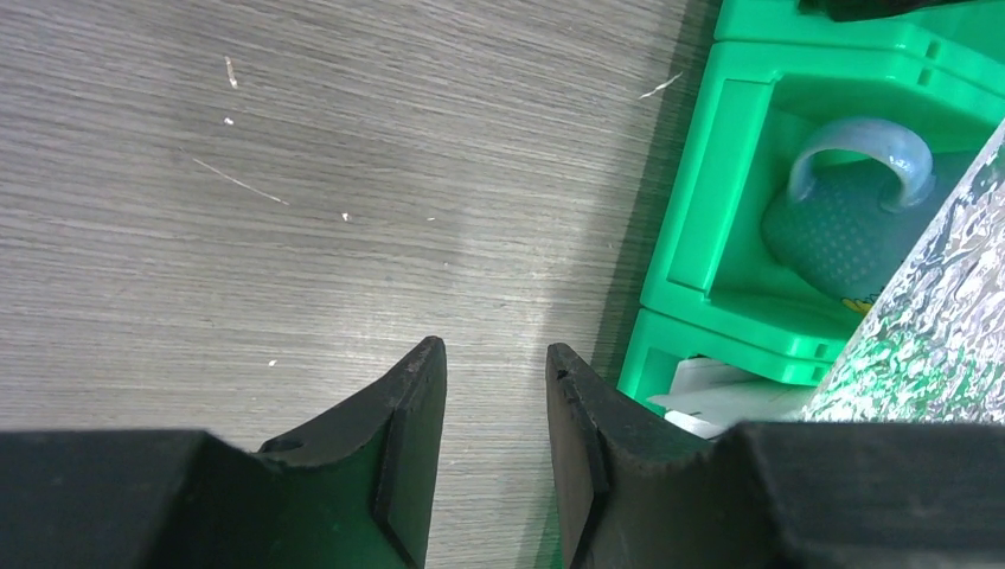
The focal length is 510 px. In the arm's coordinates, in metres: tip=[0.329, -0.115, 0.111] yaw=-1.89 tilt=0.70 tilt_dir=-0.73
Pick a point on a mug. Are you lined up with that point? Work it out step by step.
Mug: at (846, 219)
Spot straight below the gripper: (431, 280)
Gap right in the image ≈ 0.175 m
Gap up in the image ≈ 0.028 m
Image right, in the arm's axes = (cos(yaw), sin(yaw)) = (cos(-1.89), sin(-1.89)) = (-0.314, -0.949)
Image up, in the arm's axes = (-sin(yaw), cos(yaw)) = (0.949, -0.314)
Move = gap right * image right + gap up * image up = 0.175 * (-0.314, -0.949) + 0.028 * (0.949, -0.314) = (-0.028, -0.175) m
Goal = tip + move = (0.329, -0.115) + (-0.028, -0.175) = (0.301, -0.290) m
Length of the move = sqrt((-0.028)^2 + (-0.175)^2) = 0.177 m
Lined up (within 0.02 m)? 0.177 >= 0.02, so no
